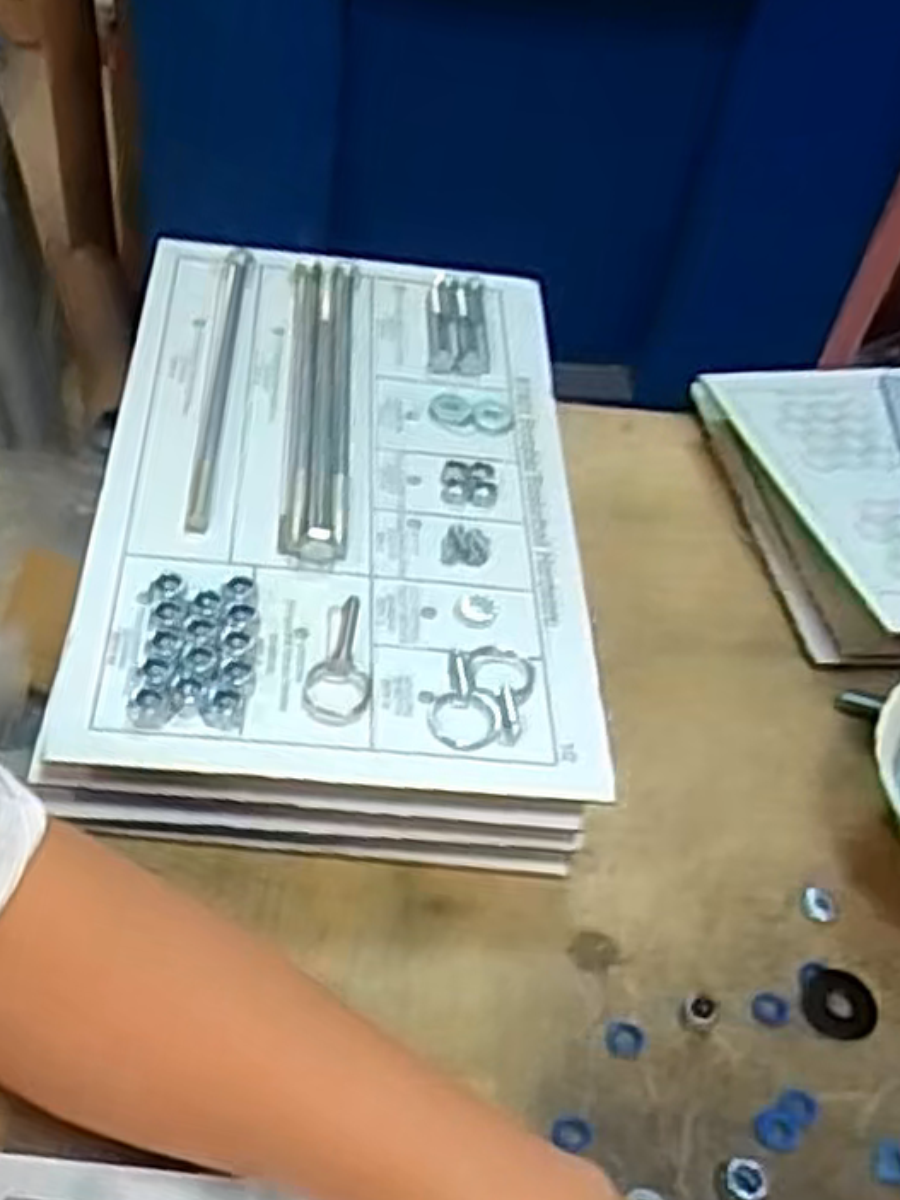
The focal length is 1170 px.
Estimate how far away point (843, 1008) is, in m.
0.47
